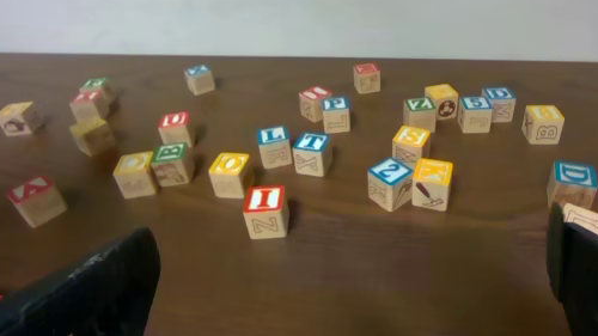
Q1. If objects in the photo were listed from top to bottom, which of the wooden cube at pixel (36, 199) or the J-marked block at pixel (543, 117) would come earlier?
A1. the J-marked block

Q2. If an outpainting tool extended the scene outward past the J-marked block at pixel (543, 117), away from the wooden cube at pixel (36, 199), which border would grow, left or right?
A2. right

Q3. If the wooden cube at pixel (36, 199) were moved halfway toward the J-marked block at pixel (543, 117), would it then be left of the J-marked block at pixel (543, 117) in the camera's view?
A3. yes

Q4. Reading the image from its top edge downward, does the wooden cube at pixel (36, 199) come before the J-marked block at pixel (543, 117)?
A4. no

